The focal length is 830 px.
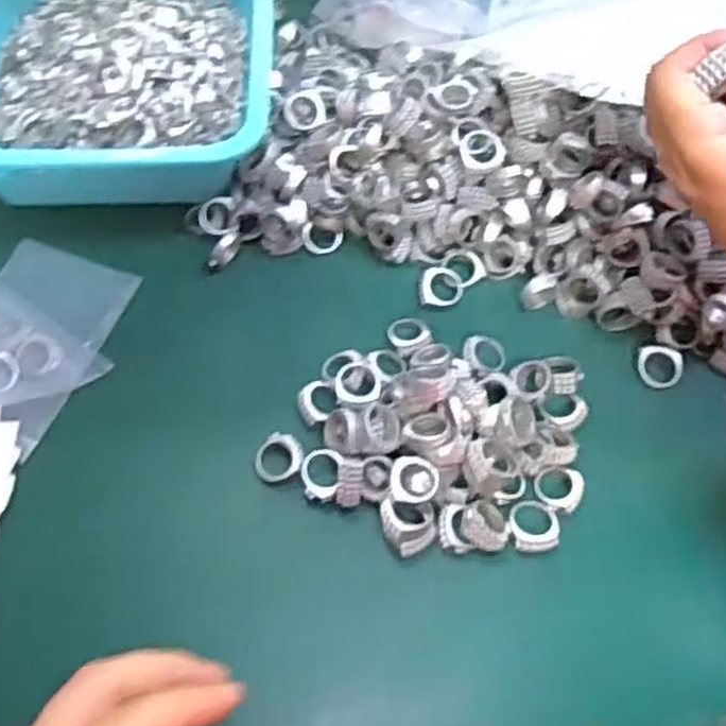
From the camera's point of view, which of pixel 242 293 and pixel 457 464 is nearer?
pixel 457 464

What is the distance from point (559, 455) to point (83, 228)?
30.7 centimetres

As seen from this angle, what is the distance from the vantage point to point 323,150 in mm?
486

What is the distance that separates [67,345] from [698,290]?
0.349 m

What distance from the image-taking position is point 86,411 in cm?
45.1

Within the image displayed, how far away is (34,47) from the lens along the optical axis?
49.3 cm

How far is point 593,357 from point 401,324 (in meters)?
0.110

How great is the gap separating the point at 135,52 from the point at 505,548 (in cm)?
33.7

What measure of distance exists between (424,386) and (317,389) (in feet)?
0.198

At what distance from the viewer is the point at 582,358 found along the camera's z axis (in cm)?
47.5

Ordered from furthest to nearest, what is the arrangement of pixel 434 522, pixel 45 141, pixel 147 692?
pixel 45 141
pixel 434 522
pixel 147 692

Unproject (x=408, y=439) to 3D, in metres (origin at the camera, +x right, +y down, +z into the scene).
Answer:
(0.022, 0.037, 0.420)

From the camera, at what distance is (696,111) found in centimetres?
32.7

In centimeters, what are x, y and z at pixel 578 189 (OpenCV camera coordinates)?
(12.1, -9.8, 46.3)

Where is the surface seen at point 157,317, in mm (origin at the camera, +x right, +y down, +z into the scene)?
(-119, -27, 478)

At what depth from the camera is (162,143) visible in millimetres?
456

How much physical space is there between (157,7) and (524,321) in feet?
0.992

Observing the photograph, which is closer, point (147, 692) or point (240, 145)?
point (147, 692)

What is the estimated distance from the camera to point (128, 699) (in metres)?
0.292

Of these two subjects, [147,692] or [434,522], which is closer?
[147,692]

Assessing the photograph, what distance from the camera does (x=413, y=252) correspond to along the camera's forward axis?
49.5 cm

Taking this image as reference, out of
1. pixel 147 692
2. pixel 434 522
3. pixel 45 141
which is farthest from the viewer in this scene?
pixel 45 141

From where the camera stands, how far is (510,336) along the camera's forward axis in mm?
480
